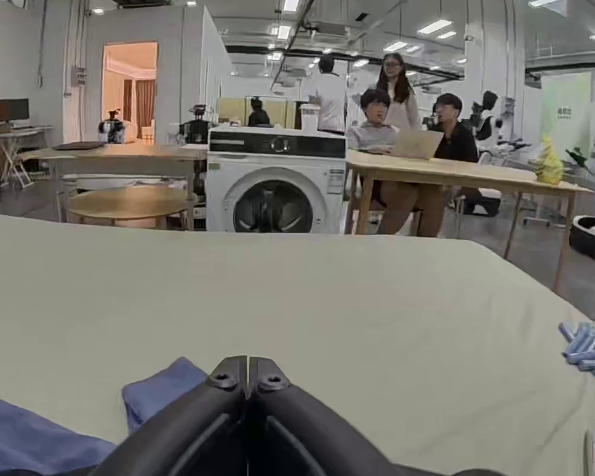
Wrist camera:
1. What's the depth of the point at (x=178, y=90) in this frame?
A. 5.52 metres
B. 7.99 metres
A
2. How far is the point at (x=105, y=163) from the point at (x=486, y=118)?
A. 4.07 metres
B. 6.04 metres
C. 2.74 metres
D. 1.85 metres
A
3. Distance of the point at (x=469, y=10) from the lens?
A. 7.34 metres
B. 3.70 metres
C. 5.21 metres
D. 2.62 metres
C
